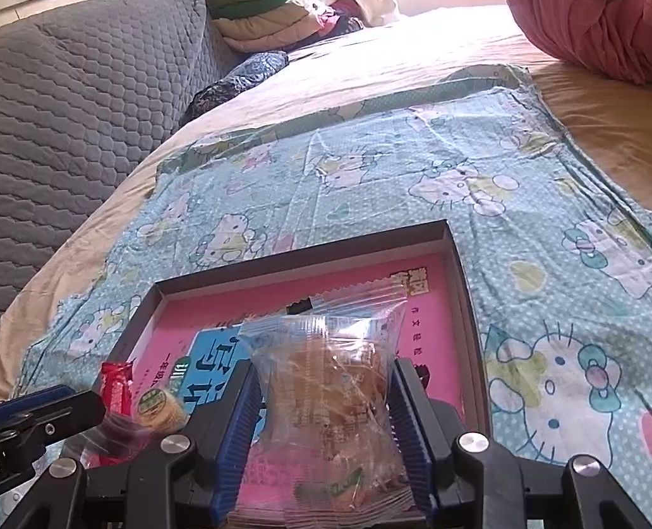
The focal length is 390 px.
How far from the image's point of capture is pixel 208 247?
1.525ft

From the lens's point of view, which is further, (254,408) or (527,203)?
(527,203)

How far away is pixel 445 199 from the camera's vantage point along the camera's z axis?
1.246 ft

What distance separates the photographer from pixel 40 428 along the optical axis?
0.12 meters

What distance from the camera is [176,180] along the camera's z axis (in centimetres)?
69.4

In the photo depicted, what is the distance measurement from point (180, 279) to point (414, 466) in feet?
1.14

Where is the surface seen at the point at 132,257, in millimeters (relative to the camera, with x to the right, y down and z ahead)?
(-285, -11, 525)

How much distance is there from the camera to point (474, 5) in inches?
83.34

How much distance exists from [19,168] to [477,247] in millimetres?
869

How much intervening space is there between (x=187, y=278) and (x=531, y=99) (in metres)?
0.54

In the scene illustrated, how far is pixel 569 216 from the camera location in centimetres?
30.0

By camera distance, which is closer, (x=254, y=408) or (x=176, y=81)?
(x=254, y=408)

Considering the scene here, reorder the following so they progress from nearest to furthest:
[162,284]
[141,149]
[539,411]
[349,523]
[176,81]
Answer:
[349,523] < [539,411] < [162,284] < [141,149] < [176,81]

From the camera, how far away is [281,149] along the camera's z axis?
2.038 ft

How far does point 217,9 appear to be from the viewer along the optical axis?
1.53 metres

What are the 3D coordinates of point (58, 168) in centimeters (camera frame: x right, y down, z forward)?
(-61.9, -22.4, 72.5)

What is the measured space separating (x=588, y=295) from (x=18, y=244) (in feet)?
2.92

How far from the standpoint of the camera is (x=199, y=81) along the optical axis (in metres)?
1.33

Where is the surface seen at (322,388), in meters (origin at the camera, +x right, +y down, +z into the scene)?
(-0.001, 0.037, 0.112)

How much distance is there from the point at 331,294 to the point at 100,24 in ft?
3.99

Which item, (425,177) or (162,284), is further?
(425,177)

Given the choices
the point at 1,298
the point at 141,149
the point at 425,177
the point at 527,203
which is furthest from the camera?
the point at 141,149

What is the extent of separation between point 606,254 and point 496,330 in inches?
4.80
